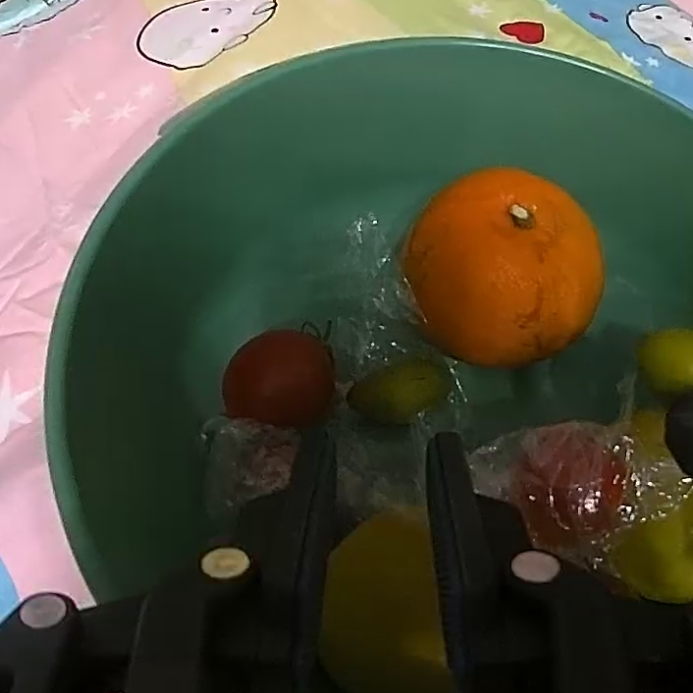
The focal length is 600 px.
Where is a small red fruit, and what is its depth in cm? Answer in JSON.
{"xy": [279, 376], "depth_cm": 16.9}
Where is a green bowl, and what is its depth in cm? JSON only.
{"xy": [151, 206], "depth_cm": 14.2}
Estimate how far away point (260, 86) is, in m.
0.159
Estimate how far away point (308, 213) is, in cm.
18.9
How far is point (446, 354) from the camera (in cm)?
18.7
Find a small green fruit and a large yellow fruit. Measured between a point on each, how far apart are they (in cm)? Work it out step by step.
Small green fruit: at (399, 392), depth ≈ 17.3 cm
Large yellow fruit: at (380, 610), depth ≈ 11.7 cm
Difference in the image plane ≈ 4.0 cm
Depth difference = 17.3 - 11.7 = 5.6 cm
Total distance = sqrt(difference in the image plane^2 + depth difference^2) = sqrt(4.0^2 + 5.6^2) = 6.9 cm
